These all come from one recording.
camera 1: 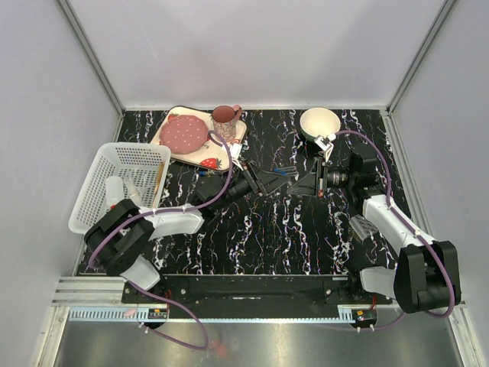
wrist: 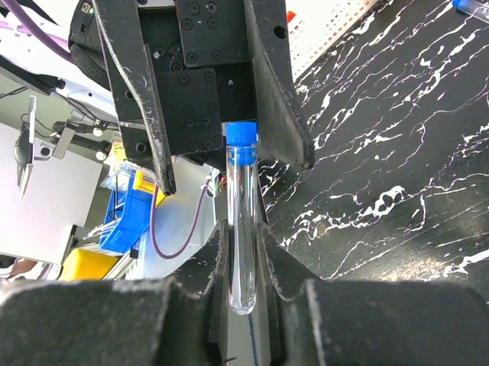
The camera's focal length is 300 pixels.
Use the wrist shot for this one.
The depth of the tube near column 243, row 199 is 4.8 inches.
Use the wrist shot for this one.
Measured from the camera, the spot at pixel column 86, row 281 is 1.3 inches away.
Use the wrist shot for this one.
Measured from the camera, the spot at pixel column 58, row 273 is 74.3 inches away.
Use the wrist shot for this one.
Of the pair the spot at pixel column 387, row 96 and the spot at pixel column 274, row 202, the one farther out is the spot at pixel column 274, row 202.
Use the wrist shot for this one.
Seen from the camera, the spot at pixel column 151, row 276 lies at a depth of 29.9 inches.
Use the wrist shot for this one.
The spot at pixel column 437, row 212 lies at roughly 11.6 inches from the camera.
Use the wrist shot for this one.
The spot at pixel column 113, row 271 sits 37.2 inches from the camera.
